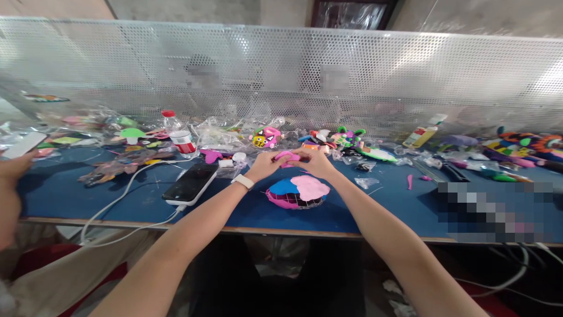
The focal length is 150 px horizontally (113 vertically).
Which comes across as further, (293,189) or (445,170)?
(445,170)

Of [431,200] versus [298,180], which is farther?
[431,200]

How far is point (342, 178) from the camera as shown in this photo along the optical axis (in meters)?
0.376

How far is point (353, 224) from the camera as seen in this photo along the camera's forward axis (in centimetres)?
35.2

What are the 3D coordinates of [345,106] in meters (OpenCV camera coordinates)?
(0.448, -0.488, 1.046)

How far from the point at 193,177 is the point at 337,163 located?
508 mm

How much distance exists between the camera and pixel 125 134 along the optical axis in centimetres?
61.8

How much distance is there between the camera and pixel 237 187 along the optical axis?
0.361 meters

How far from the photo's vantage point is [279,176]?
0.483 meters

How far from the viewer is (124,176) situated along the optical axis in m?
0.426

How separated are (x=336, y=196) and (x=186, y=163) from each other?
51.9 cm

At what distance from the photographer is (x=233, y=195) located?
0.350m

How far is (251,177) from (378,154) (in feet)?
1.772

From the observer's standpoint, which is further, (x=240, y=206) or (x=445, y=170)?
(x=445, y=170)

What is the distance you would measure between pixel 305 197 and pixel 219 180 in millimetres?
287

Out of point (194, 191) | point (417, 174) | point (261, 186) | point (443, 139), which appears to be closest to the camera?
point (194, 191)

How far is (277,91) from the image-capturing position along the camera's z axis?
46.22 inches

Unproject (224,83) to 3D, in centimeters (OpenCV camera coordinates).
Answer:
(-47.4, -82.4, 120.7)

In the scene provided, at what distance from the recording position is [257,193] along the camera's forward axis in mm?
408

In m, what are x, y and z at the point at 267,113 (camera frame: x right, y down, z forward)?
(-0.090, -0.373, 0.924)

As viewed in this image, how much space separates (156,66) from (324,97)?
1.104 metres

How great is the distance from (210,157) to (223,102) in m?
0.804

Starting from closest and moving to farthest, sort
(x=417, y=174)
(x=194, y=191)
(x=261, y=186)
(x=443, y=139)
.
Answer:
(x=194, y=191), (x=261, y=186), (x=417, y=174), (x=443, y=139)
